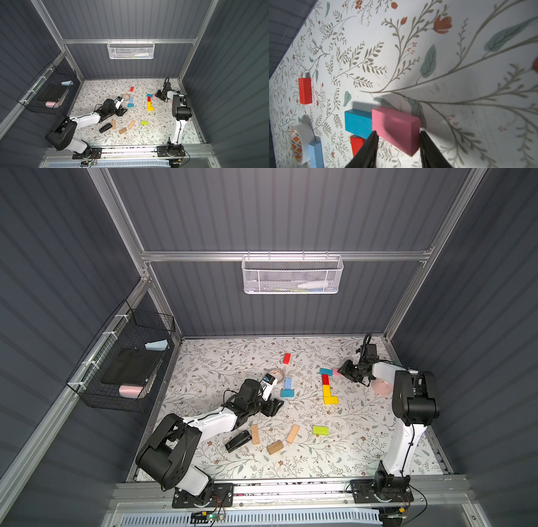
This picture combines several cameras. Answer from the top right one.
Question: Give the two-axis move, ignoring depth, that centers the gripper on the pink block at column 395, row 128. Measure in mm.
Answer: Left 4 mm; up 9 mm.

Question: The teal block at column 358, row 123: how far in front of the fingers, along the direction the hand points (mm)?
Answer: ~32 mm.

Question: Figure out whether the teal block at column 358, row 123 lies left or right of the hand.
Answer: Left.

